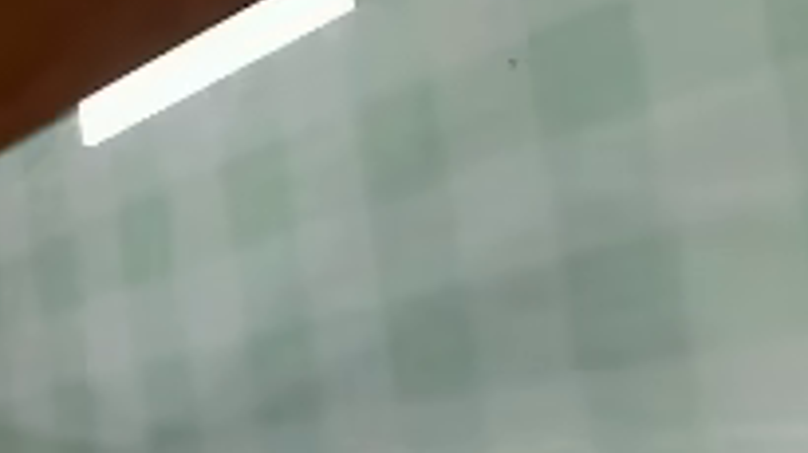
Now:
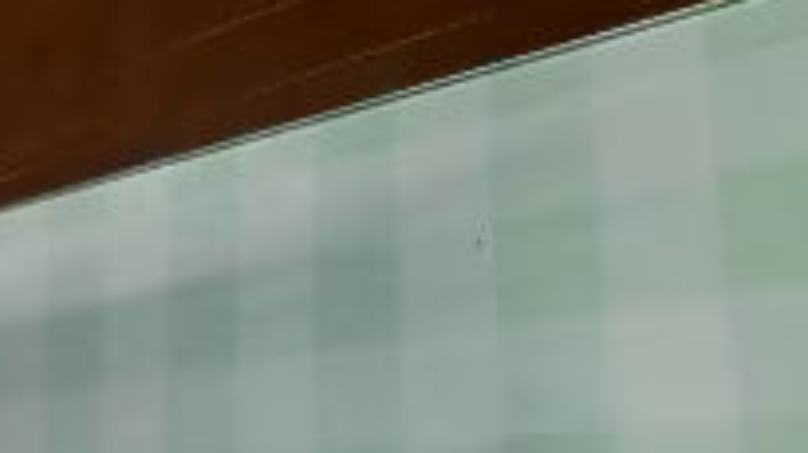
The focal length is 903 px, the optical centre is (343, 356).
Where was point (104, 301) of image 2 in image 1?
[165, 187]
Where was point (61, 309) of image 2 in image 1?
[127, 202]
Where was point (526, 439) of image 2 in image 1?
[574, 249]
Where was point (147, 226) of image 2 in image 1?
[197, 108]
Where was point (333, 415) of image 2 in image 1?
[386, 258]
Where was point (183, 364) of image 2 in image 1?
[242, 234]
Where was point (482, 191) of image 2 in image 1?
[512, 9]
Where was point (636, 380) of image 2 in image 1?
[680, 170]
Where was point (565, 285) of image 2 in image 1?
[602, 89]
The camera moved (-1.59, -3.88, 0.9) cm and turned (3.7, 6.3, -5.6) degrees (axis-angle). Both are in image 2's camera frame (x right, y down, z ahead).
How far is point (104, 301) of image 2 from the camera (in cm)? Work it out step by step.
In image 1: (165, 187)
Lens distortion: small
Corrected for the turn = (165, 187) rotated by (-3.7, -6.3, 5.6) degrees = (77, 221)
Parallax in y = 221 - 301 = -80 px
Pixels from centre = 221 - 356 = -135 px
Depth = (focal length * move down - pixels from centre * move ahead) / parallax = (903 * (-3.88) - (-135) * 0.9) / (-80) = (-3503.64 - (-121.5)) / (-80) = -3382.14 / (-80) = 42.3 cm
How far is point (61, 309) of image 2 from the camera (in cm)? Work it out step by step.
In image 1: (127, 202)
Lens distortion: small
Corrected for the turn = (127, 202) rotated by (-3.7, -6.3, 5.6) degrees = (35, 232)
Parallax in y = 232 - 309 = -77 px
Pixels from centre = 232 - 356 = -124 px
Depth = (focal length * move down - pixels from centre * move ahead) / parallax = (903 * (-3.88) - (-124) * 0.9) / (-77) = (-3503.64 - (-111.6)) / (-77) = -3392.04 / (-77) = 44.1 cm
